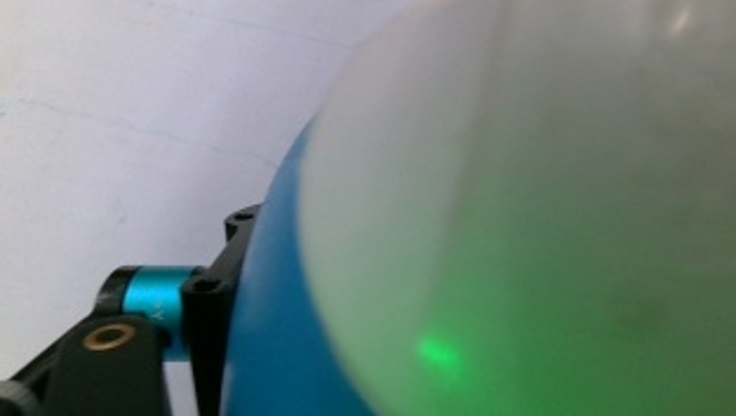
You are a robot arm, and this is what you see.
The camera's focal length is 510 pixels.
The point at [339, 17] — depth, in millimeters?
~269 millimeters
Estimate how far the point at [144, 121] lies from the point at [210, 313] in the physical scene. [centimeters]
~18.8 centimeters
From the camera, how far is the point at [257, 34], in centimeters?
~26.4 centimeters
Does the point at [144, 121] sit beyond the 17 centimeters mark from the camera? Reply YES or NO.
YES
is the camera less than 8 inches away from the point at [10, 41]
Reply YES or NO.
NO
